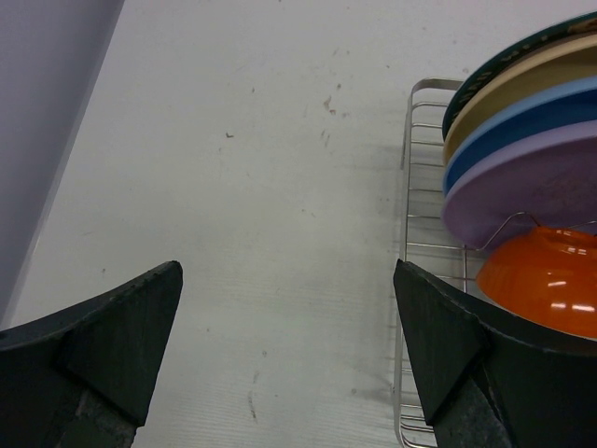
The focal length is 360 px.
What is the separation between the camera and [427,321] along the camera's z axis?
11.0 centimetres

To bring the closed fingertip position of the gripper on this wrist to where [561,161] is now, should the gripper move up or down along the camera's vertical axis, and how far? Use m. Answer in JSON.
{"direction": "up", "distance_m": 0.068}

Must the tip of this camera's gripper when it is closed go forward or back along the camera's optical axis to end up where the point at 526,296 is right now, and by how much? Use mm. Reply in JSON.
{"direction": "forward", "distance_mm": 125}

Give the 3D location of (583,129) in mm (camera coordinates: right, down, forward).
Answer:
(170, -59, 219)

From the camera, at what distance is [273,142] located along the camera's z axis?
0.428m

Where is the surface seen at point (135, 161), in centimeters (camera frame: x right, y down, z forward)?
(-19.8, -7.6, 42.4)

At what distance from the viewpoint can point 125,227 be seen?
0.399 metres

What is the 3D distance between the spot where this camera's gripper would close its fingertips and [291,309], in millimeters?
230

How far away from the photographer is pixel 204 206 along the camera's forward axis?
0.405 meters

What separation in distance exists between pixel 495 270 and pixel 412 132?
0.199m

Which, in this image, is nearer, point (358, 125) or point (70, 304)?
point (70, 304)

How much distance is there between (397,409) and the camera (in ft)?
1.100

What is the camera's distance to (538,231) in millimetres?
294

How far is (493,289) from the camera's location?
0.300 meters

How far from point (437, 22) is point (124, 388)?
546mm

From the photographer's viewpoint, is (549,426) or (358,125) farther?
(358,125)

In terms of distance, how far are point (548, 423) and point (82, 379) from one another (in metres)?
0.095

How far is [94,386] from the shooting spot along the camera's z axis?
88mm

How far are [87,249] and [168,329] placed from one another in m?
0.316

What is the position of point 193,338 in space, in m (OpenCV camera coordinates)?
(-0.111, 0.112, 0.363)

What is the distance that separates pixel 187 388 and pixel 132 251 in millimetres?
155

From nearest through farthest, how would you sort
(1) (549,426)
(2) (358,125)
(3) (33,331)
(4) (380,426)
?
1. (1) (549,426)
2. (3) (33,331)
3. (4) (380,426)
4. (2) (358,125)

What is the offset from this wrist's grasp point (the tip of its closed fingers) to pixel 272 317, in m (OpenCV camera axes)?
(-0.024, 0.067, 0.220)

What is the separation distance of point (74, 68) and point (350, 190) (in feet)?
1.280

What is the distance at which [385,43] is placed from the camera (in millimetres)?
472

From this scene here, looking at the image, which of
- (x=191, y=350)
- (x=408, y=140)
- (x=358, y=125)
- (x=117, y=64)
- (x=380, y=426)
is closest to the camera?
(x=380, y=426)

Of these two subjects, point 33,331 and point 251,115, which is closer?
point 33,331
